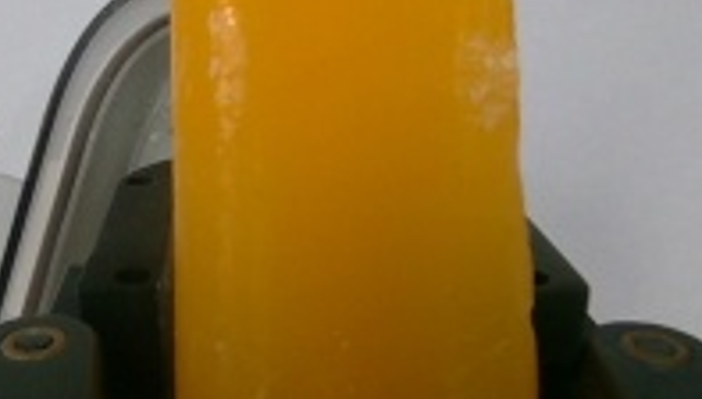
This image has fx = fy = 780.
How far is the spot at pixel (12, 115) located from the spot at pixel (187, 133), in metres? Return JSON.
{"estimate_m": 0.146}
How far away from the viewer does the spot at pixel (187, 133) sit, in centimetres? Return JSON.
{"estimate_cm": 7.5}
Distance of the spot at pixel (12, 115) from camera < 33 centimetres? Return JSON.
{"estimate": true}
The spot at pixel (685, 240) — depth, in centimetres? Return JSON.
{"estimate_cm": 21.3}
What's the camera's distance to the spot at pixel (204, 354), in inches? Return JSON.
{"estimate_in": 2.8}
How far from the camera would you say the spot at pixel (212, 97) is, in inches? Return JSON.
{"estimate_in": 2.9}
